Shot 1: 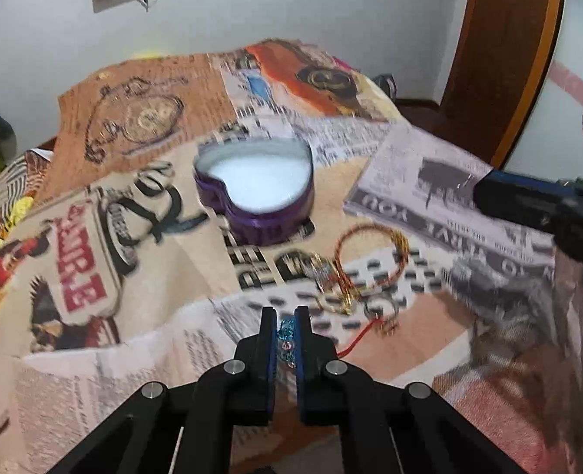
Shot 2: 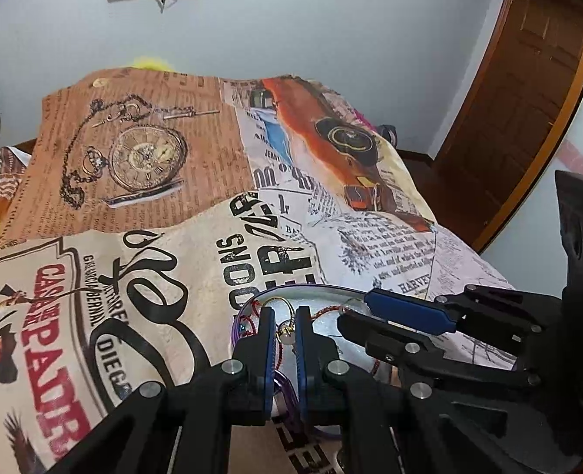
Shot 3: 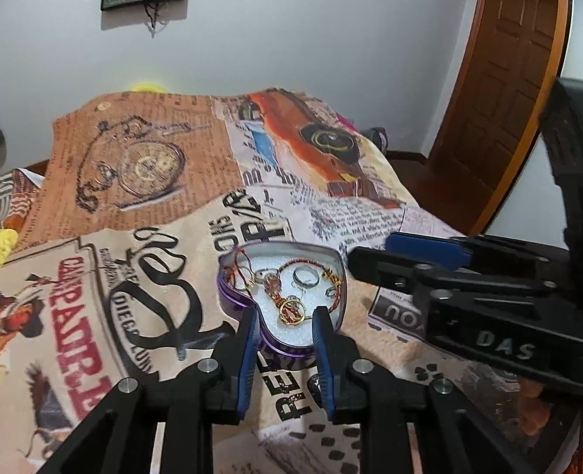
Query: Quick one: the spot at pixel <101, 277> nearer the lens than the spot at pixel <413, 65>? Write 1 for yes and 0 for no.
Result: 1
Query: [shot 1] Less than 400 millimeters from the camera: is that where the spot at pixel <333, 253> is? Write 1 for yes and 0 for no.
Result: 1
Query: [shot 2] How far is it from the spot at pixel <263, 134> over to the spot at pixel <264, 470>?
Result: 463 millimeters.
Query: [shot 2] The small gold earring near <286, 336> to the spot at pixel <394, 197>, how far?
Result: 439 millimeters.
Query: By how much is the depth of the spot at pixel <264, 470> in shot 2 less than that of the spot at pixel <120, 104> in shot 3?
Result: 340 millimeters.
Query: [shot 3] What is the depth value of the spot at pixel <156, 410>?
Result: 60 millimeters.
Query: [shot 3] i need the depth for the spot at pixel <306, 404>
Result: 149 millimeters.
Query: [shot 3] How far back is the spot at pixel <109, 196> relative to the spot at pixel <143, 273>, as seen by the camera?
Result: 141 millimeters.
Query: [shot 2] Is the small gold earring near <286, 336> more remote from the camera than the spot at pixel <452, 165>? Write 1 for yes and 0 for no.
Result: 0
